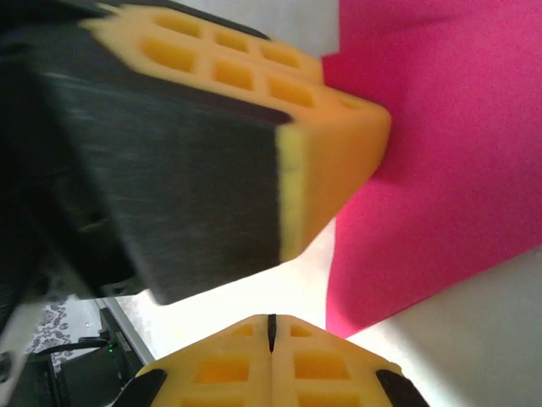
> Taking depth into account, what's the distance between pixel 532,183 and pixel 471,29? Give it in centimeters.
approx. 3.4 cm
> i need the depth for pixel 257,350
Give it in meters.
approx. 0.071 m
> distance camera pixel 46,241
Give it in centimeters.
approx. 6.9 cm
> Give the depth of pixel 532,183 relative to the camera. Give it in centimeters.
approx. 6.4 cm
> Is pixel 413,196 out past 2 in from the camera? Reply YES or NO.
YES
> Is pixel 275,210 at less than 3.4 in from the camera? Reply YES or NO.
YES
